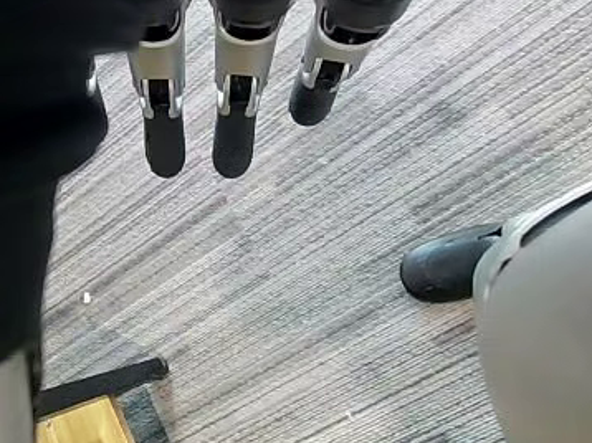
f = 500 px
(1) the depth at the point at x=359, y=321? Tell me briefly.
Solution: The point at x=359, y=321 sits about 56.6 cm away.
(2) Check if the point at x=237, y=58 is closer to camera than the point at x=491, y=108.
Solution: Yes
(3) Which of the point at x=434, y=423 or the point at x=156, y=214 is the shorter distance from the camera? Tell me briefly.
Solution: The point at x=434, y=423 is closest.
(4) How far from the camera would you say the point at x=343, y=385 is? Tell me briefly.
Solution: The point at x=343, y=385 sits about 56.5 cm away.
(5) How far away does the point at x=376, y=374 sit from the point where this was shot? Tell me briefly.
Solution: 55.9 cm, roughly.
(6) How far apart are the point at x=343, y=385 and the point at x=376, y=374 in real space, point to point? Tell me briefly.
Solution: About 3.7 cm.
